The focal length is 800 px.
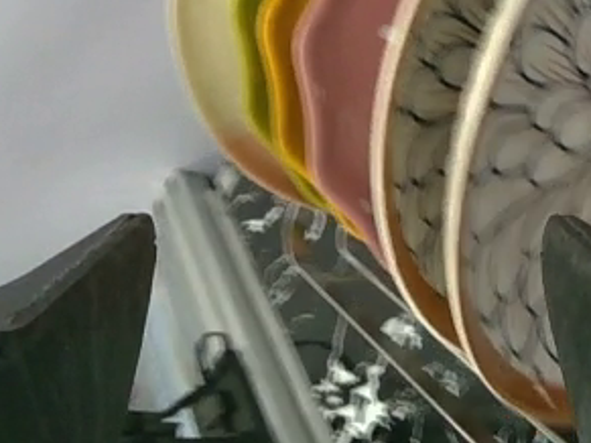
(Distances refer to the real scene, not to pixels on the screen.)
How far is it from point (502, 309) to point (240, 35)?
16.1 cm

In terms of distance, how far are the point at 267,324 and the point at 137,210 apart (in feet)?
0.809

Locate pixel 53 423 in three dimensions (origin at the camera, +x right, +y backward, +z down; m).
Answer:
(-0.030, -0.106, 0.025)

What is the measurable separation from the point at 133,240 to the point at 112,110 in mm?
597

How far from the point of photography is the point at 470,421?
440 millimetres

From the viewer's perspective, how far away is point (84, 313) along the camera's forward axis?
11.5 cm

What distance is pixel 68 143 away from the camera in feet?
2.358

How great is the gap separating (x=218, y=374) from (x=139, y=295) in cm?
50.2

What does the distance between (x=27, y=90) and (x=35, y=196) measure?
0.375 feet

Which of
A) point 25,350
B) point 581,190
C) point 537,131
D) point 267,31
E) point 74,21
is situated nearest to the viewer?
point 25,350

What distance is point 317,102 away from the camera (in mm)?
287

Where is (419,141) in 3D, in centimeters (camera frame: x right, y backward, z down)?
(3.7, -23.7, -2.4)

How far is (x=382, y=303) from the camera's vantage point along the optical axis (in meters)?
0.511

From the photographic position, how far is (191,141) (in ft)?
2.506

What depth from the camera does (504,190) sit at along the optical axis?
0.231 m

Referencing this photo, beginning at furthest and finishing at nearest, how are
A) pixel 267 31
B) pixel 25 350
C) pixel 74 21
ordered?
pixel 74 21 > pixel 267 31 > pixel 25 350

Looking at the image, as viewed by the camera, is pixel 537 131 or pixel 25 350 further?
pixel 537 131

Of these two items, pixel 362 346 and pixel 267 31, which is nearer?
pixel 267 31

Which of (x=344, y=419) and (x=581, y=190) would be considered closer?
(x=581, y=190)

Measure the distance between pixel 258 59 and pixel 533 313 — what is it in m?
0.158

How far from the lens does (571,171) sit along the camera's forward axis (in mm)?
250

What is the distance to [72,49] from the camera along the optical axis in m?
0.657

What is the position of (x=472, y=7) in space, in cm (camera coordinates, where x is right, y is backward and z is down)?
(5.3, -23.0, -6.4)
